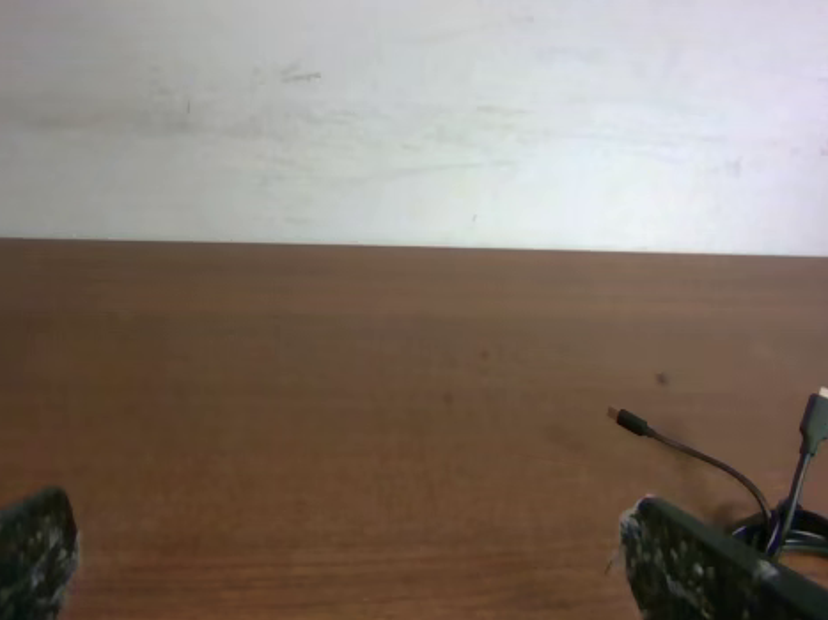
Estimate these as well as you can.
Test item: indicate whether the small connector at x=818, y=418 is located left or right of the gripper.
Right, no doubt.

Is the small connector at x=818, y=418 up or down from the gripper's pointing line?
Move the gripper down.

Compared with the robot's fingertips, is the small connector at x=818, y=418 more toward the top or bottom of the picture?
The small connector at x=818, y=418 is nearer the top of the picture than the robot's fingertips.

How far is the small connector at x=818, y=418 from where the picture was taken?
Roughly 11.8 inches.

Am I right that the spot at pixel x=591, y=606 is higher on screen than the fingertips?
No.

